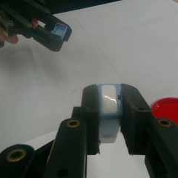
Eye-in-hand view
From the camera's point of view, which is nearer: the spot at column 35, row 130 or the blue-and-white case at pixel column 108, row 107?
The blue-and-white case at pixel column 108, row 107
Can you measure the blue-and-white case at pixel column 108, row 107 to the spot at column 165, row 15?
42.5 centimeters
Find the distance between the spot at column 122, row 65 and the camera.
28.9 centimeters
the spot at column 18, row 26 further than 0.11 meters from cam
Yes
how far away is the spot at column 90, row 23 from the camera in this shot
39.9 centimeters
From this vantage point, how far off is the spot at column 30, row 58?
32.2 centimeters
